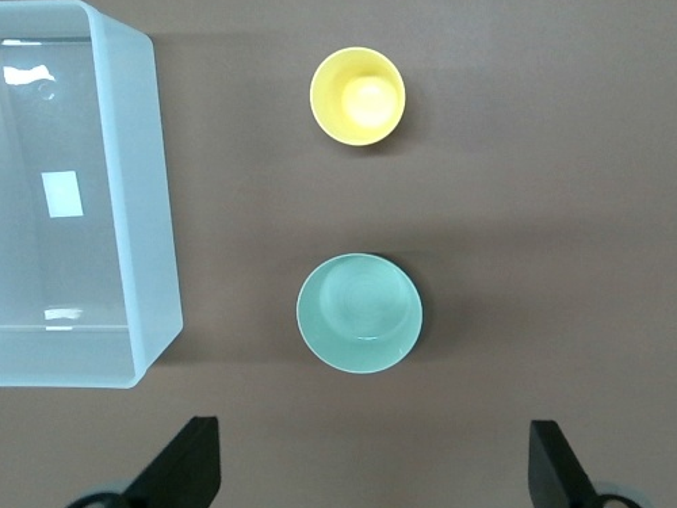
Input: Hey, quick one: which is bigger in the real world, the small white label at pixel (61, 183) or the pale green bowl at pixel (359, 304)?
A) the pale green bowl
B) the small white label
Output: A) the pale green bowl
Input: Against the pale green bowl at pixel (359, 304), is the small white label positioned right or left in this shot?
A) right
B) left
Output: B) left
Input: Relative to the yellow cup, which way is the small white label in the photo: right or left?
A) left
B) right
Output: A) left
